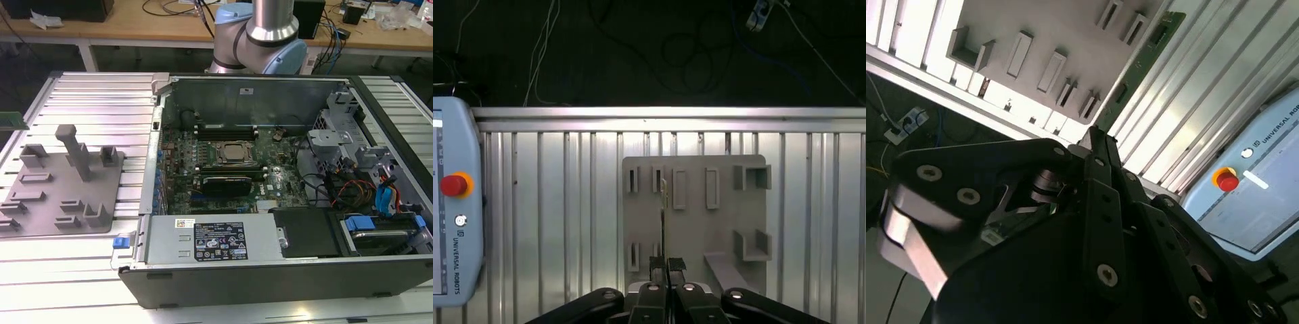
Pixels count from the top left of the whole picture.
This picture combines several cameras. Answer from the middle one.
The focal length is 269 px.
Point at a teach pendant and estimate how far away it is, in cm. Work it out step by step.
Pixel: (453, 203)
Edge pixels: (458, 98), (458, 306)
Size in pixels = 306 − 98 = 208 px
True size ≈ 29.3 cm
Depth = focal length × true size / size in pixels = 269 × 29.3 / 208 = 37.9 cm
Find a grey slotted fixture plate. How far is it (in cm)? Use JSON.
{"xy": [693, 223], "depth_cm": 38.8}
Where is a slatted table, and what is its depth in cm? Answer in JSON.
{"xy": [555, 203], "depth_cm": 40.0}
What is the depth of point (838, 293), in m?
0.392
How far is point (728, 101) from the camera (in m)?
1.209
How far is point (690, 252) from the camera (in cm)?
39.0
